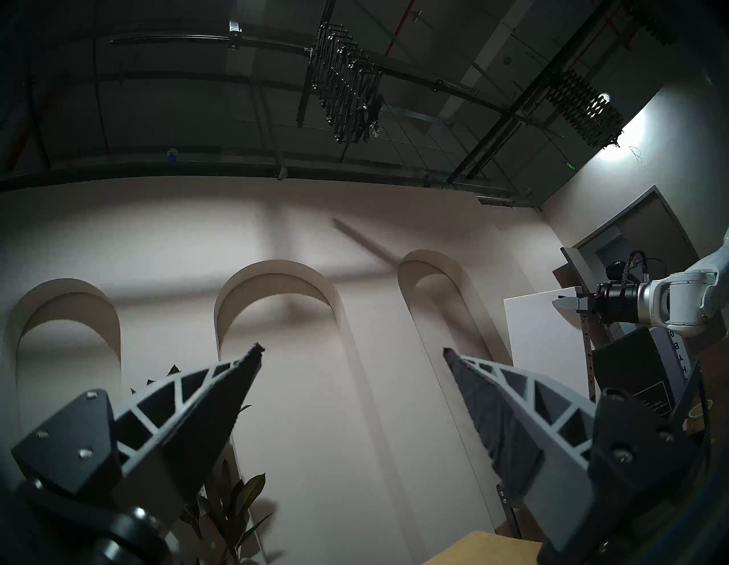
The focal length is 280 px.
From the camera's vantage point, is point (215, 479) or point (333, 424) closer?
point (215, 479)

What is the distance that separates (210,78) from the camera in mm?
2747

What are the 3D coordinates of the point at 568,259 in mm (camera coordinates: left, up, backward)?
(-2790, 275, -3359)

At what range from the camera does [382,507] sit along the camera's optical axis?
146.3 centimetres

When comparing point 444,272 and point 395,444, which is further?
point 444,272

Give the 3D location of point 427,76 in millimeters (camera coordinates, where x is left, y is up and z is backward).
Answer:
(-516, 1504, -1863)

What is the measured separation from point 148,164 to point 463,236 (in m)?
2.792

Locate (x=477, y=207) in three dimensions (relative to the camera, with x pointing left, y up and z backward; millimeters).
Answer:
(-1407, 862, -3154)

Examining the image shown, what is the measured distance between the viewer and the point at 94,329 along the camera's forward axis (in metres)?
1.365

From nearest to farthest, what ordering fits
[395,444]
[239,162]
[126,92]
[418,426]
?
[395,444]
[418,426]
[239,162]
[126,92]

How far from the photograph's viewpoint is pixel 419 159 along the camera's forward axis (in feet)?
15.786

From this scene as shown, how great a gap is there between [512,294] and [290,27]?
3.568m

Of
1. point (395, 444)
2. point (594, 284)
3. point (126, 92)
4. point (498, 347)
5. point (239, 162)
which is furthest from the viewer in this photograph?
point (594, 284)

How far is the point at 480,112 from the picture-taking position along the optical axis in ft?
14.696

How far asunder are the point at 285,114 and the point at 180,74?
1371mm

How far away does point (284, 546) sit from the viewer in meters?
1.208

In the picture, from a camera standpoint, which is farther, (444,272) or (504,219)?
(504,219)

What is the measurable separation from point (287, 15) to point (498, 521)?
482.1 cm

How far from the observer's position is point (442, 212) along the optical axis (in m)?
2.828

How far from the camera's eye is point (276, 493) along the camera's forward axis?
1.343 meters

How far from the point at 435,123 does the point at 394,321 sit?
13.570ft

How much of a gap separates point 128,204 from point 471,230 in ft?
9.780

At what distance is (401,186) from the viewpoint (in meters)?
2.792
